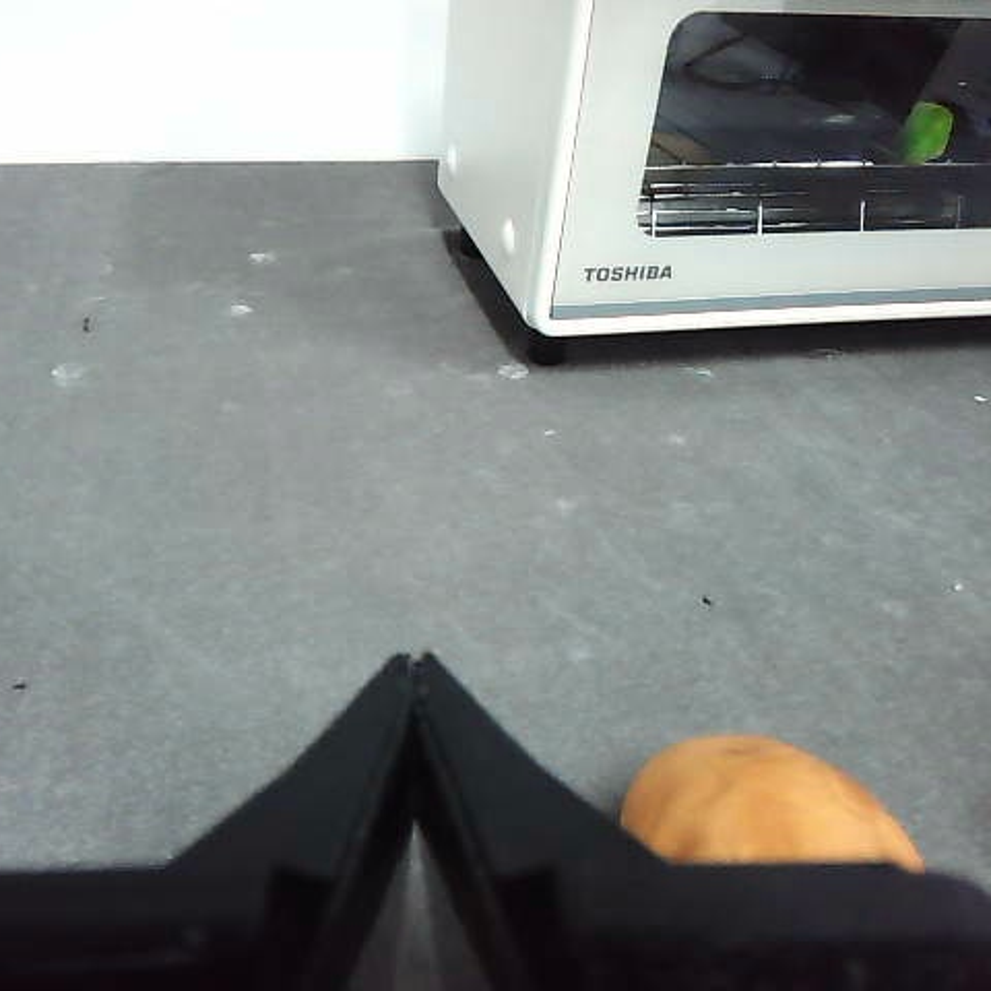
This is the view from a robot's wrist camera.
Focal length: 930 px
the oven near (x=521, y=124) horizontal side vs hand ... right
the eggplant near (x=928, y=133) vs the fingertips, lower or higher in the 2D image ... higher
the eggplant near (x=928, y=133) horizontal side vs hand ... right
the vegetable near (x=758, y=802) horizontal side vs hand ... right
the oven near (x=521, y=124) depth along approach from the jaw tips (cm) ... 34.3
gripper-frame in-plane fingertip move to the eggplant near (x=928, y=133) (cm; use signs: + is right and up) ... 22.3, 7.6
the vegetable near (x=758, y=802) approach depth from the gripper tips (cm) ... 4.9
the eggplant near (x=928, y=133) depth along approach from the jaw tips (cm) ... 33.4
